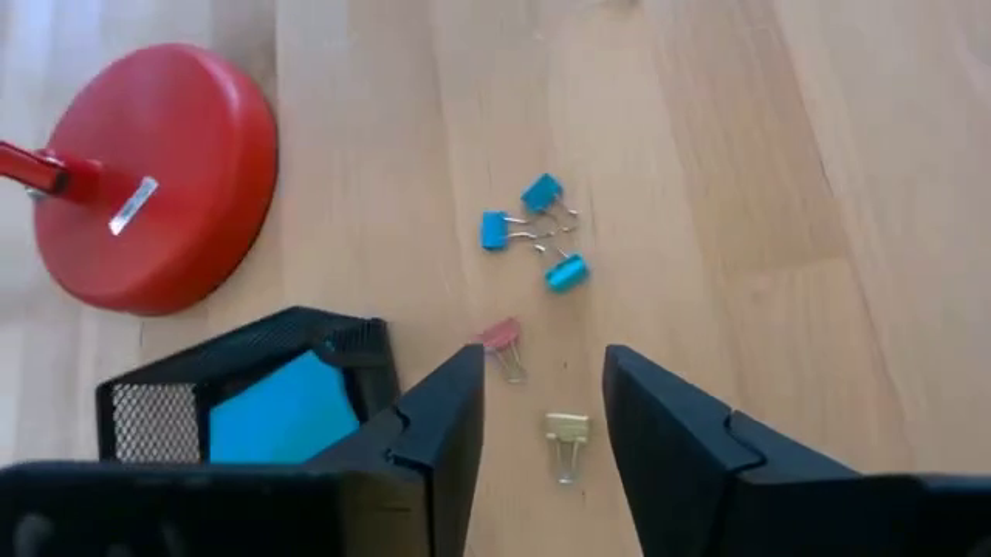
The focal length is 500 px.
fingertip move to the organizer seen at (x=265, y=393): 115 millimetres to the left, 67 millimetres down, 96 millimetres forward
